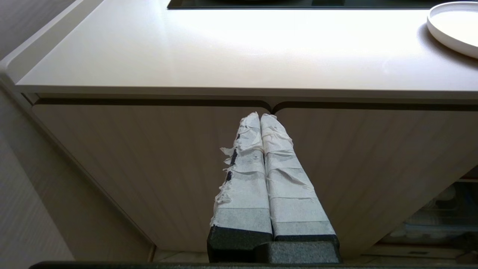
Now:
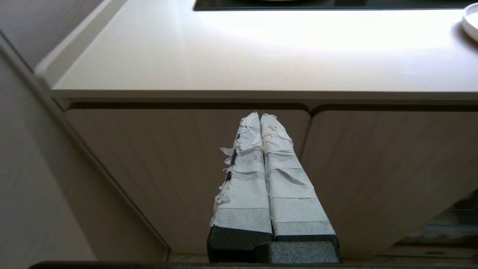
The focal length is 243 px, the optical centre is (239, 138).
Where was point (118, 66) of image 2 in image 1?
[86, 63]
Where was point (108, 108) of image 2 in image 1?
[74, 104]
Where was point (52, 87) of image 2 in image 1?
[17, 83]
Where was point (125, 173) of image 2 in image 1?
[100, 169]
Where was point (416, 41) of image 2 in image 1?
[383, 41]
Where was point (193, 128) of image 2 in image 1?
[160, 125]
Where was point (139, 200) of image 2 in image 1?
[117, 196]
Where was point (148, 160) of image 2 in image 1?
[121, 156]
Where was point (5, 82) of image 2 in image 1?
out of view
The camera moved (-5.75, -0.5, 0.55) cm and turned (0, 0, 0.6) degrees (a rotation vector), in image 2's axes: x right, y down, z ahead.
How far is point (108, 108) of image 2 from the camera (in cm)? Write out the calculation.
Same point in image 1: (74, 104)
Lens distortion: small
With the camera's turn undone = (74, 104) rotated by (0, 0, -0.6) degrees = (74, 106)
Disparity in x = 74 - 108 = -34 px
Pixels from centre = 74 - 239 = -165 px
Depth = (focal length * move right - pixels from centre * move ahead) / disparity = (243 * (-5.75) - (-165) * 0.55) / (-34) = (-1397.25 - (-90.75)) / (-34) = -1306.5 / (-34) = 38.4 cm
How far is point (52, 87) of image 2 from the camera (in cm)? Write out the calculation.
Same point in image 1: (17, 83)
Lens distortion: small
With the camera's turn undone = (17, 83) rotated by (0, 0, -0.6) degrees = (16, 85)
Disparity in x = 16 - 52 = -36 px
Pixels from centre = 16 - 239 = -223 px
Depth = (focal length * move right - pixels from centre * move ahead) / disparity = (243 * (-5.75) - (-223) * 0.55) / (-36) = (-1397.25 - (-122.65)) / (-36) = -1274.6 / (-36) = 35.4 cm
